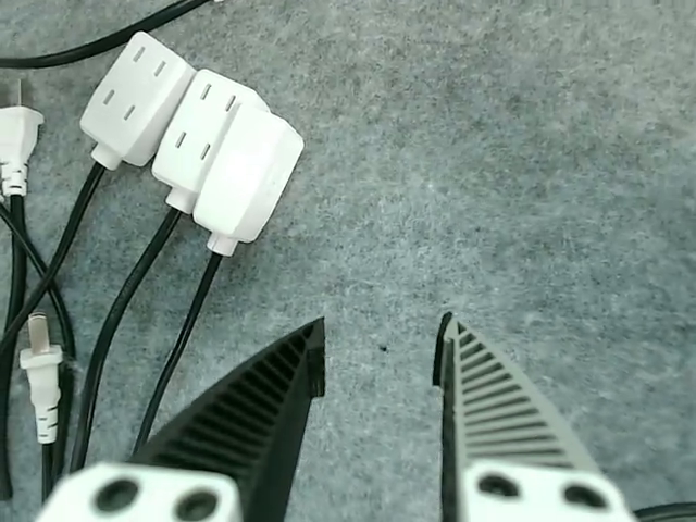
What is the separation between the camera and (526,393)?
0.324ft

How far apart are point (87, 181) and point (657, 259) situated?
0.744 ft

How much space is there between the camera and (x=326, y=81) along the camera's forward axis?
0.679 feet

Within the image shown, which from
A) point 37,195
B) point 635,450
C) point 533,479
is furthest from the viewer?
point 37,195

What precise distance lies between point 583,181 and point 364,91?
9.2cm

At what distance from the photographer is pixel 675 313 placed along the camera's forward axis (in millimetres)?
177

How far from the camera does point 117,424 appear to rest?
0.653 ft

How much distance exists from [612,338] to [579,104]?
89 mm

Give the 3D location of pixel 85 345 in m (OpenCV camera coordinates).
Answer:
(-0.105, 0.037, 0.205)

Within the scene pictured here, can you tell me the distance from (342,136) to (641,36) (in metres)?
0.12

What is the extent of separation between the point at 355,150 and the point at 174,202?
2.96 inches

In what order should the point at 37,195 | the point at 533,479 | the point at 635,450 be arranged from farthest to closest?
the point at 37,195 → the point at 635,450 → the point at 533,479

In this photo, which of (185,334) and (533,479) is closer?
(533,479)

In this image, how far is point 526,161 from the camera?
7.53 inches

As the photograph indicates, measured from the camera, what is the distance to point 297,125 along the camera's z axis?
0.21 m

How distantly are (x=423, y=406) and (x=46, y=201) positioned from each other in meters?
0.18

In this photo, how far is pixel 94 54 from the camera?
0.732ft

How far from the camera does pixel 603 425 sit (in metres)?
0.17

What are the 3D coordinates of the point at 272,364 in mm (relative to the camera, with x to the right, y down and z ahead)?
(-15, 25, 112)

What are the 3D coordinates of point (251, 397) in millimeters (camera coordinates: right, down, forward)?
(-18, 29, 100)

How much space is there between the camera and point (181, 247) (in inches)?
8.09

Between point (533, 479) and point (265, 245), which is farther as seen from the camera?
point (265, 245)
